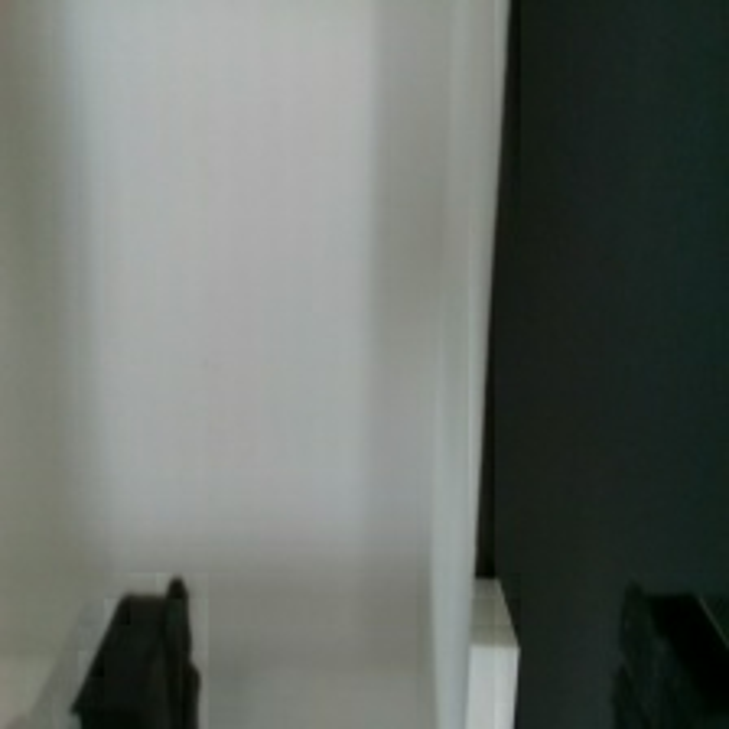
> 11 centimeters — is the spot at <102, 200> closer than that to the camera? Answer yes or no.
no
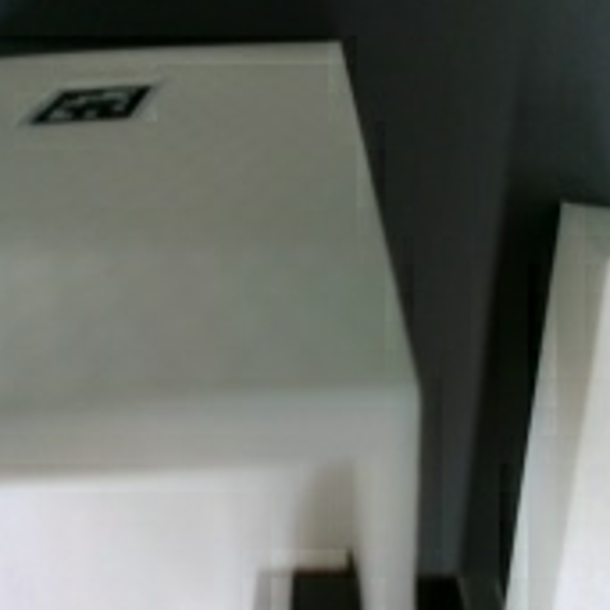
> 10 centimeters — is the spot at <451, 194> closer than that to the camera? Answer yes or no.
no
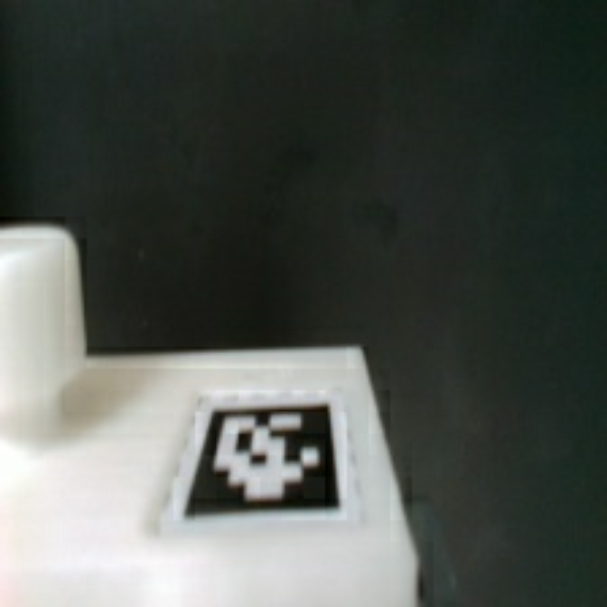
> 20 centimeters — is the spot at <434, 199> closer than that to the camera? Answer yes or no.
yes
